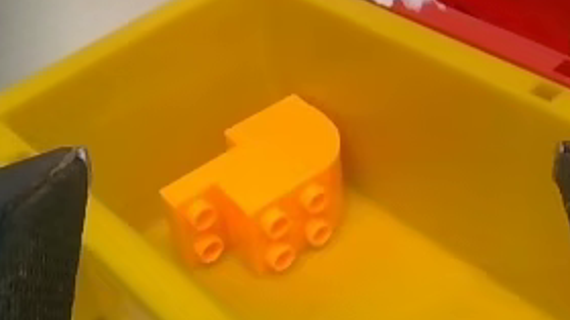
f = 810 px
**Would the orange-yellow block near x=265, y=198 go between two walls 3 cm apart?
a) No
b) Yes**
a

